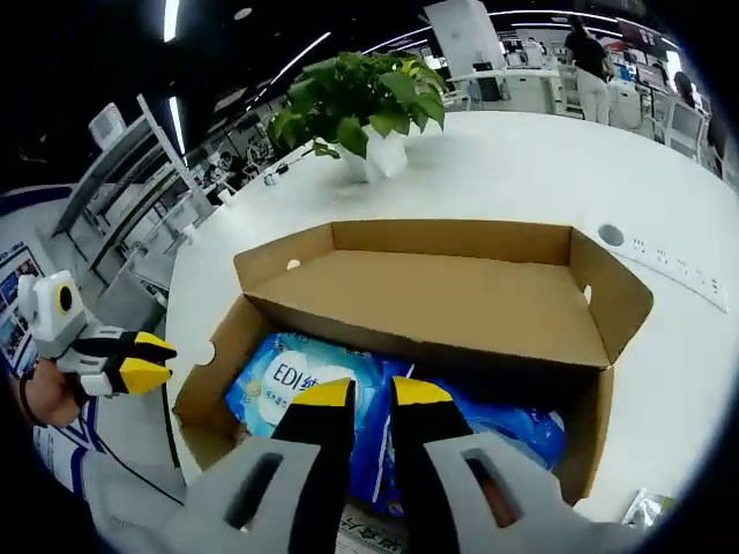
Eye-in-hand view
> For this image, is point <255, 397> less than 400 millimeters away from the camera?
Yes
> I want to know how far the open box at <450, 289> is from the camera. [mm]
Approx. 174 millimeters
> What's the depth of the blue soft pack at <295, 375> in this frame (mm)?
Approx. 189 millimeters
